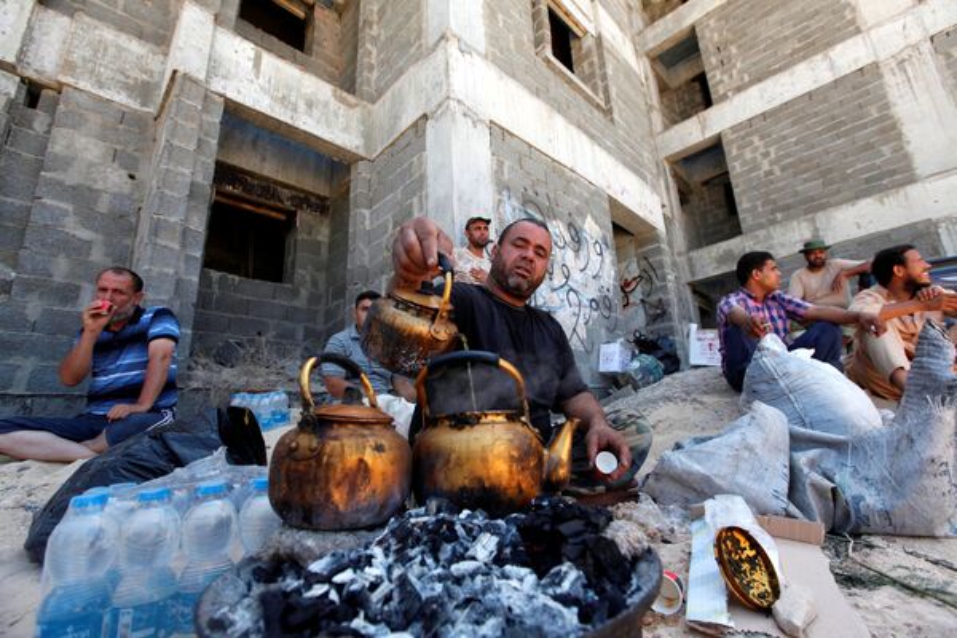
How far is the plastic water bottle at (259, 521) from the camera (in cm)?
137.5
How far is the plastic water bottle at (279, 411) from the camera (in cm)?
377.1
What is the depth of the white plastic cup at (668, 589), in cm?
118.2
